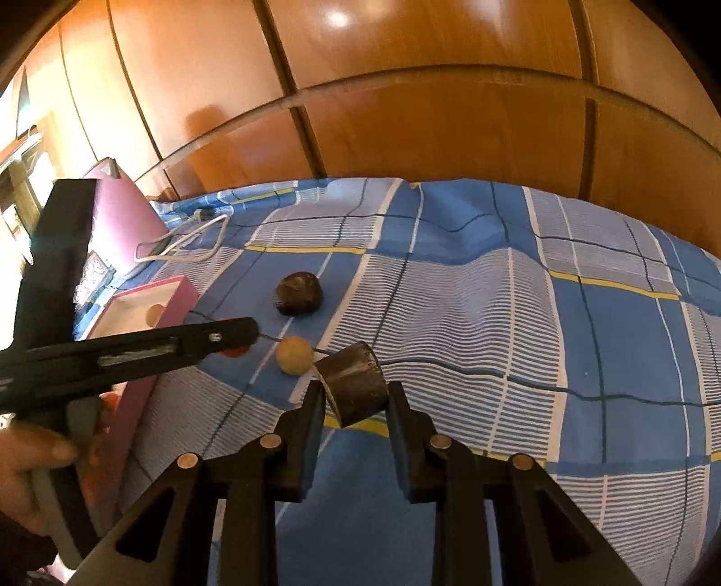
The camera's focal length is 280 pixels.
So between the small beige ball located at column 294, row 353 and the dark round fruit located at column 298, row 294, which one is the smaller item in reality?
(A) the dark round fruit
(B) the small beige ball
B
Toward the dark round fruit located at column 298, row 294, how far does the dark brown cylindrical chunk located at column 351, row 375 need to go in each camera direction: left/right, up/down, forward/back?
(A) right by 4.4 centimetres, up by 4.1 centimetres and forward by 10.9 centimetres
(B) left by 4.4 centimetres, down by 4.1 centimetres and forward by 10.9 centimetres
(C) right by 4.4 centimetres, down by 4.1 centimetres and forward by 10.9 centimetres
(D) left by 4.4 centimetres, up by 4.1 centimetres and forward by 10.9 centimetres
D
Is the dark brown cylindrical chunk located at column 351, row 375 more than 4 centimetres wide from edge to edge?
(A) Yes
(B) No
B
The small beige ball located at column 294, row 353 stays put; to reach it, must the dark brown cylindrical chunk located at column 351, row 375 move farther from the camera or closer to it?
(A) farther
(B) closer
A
